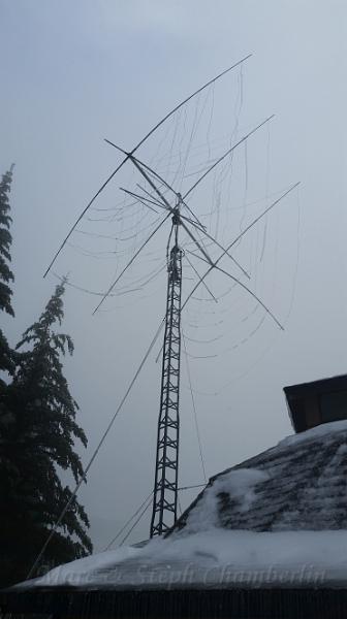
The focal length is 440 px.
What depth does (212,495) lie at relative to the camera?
764 cm

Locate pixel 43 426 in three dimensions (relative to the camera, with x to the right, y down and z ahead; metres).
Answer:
(-5.32, 4.81, 18.06)

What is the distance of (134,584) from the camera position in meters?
4.71

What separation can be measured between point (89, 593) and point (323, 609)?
248 cm

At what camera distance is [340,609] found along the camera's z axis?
385 centimetres

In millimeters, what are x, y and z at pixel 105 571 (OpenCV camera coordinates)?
(-822, 3181, 5348)

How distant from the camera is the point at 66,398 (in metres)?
19.2

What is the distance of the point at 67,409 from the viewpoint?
19.2 meters

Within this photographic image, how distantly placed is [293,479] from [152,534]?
22.4 feet

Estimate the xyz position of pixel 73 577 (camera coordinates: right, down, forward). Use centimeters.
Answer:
(-117, 315, 518)

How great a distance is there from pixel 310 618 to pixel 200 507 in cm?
353

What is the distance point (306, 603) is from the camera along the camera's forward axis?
392 centimetres

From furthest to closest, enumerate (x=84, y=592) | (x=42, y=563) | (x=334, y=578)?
(x=42, y=563) > (x=84, y=592) > (x=334, y=578)

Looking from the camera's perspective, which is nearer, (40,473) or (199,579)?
(199,579)

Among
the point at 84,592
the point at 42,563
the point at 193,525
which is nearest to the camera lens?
the point at 84,592

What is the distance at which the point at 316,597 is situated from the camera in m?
3.87

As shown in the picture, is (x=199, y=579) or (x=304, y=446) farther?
(x=304, y=446)

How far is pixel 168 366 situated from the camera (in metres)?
15.3

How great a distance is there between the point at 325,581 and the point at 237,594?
2.79 feet

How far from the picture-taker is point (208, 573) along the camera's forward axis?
4641 millimetres

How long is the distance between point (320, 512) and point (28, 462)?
45.6ft

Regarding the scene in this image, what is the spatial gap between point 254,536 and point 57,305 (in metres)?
17.4

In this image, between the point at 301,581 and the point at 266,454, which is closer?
the point at 301,581
